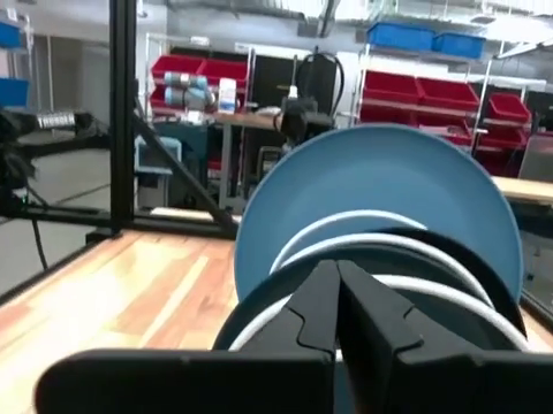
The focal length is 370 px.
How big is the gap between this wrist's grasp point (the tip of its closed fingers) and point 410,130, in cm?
27.5

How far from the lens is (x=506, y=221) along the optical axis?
1.085 feet

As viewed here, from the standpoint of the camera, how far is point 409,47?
11.273ft

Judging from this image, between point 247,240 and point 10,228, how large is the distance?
3227mm

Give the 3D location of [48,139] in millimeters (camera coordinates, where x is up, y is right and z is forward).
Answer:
(128, -432, 737)

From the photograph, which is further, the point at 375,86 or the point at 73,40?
the point at 73,40

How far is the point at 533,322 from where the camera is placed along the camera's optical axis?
0.53m

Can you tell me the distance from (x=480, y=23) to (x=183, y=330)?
5.02 metres

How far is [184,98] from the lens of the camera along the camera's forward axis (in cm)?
258.3

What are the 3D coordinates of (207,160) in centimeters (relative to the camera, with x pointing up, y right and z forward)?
(33.4, -48.5, 271.4)

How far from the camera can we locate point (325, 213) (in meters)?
0.36

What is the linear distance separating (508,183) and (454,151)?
243.0 centimetres

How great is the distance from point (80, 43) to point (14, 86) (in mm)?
1193

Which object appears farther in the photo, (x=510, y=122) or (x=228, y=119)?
(x=510, y=122)

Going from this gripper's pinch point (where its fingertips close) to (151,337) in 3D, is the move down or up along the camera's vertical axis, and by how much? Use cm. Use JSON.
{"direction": "down", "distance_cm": 12.9}

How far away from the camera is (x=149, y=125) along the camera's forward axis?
0.74 metres

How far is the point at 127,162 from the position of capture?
747mm

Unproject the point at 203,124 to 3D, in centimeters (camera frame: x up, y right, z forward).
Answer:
(56.2, -49.4, 258.5)

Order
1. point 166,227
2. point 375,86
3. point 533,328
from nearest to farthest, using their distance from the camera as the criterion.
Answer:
point 533,328, point 166,227, point 375,86

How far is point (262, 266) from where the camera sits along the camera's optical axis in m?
0.36

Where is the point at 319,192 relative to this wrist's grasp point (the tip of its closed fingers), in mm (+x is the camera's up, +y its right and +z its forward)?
(33, 24, 252)

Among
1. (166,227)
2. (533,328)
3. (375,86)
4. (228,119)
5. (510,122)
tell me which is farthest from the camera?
(510,122)

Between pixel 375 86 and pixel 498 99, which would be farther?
pixel 498 99

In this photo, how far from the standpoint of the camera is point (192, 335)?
1.447 feet

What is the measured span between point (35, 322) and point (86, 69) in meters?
4.79

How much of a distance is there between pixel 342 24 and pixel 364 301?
5139 millimetres

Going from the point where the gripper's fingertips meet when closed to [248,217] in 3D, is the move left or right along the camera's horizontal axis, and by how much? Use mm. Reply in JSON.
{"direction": "left", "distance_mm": 45}
